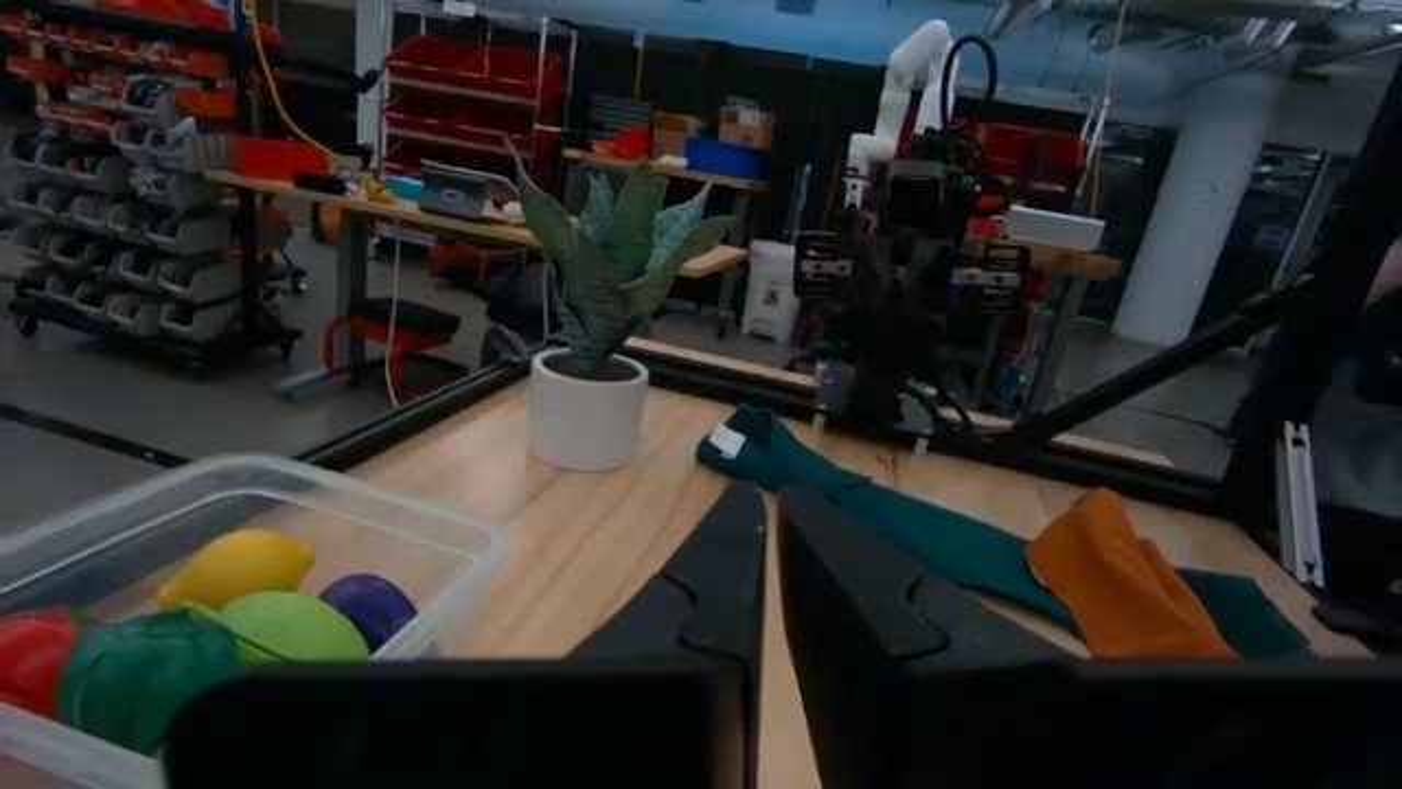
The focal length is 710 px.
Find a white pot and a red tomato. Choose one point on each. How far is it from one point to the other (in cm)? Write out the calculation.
White pot: pixel (585, 413), depth ≈ 56.1 cm
Red tomato: pixel (36, 634), depth ≈ 25.4 cm
Difference in the image plane ≈ 16.5 cm
Depth difference = 56.1 - 25.4 = 30.7 cm
Distance = sqrt(difference in the image plane^2 + depth difference^2) = sqrt(16.5^2 + 30.7^2) = 34.9 cm
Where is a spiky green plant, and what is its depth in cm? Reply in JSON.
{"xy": [616, 253], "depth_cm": 55.0}
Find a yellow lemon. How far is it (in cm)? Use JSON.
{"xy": [255, 559], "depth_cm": 33.8}
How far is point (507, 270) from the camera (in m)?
3.112
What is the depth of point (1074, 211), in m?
3.479
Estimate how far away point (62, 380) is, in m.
2.651
